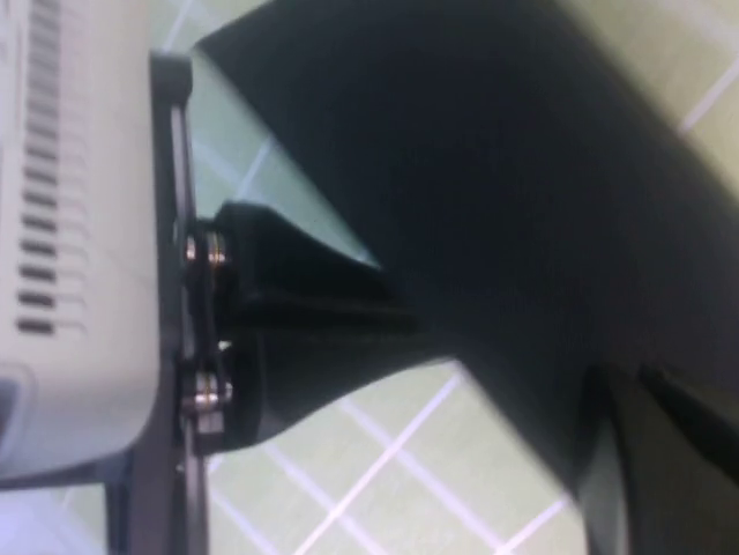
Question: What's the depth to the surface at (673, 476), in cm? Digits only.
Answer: 8.0

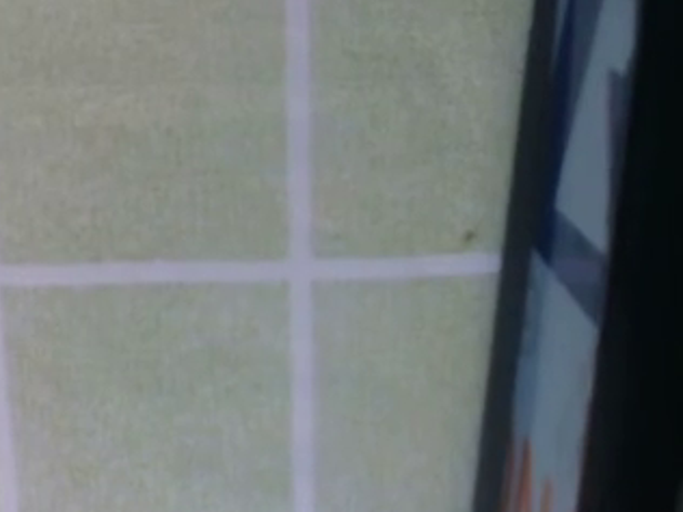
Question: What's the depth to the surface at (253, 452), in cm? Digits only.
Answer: 17.1

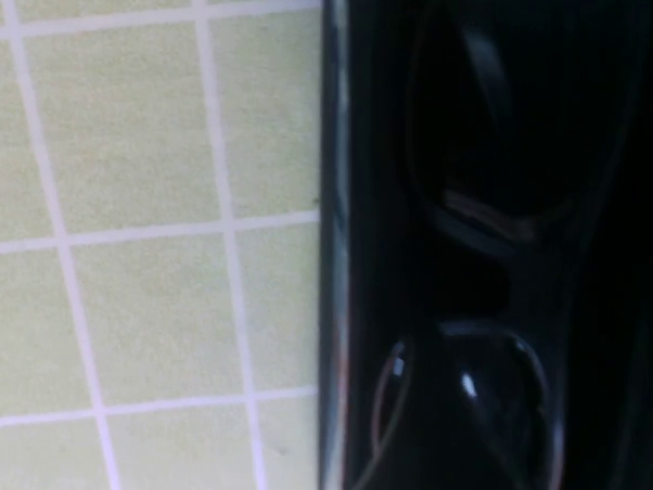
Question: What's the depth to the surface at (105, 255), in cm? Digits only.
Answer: 15.8

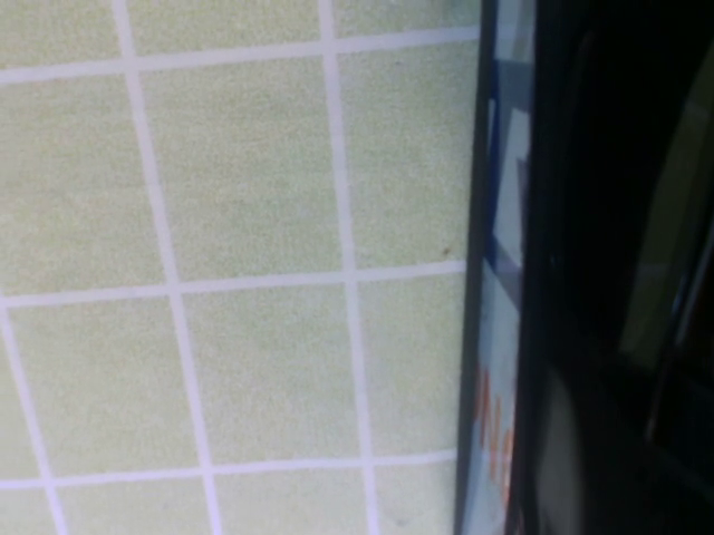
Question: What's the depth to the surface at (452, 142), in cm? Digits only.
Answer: 13.8

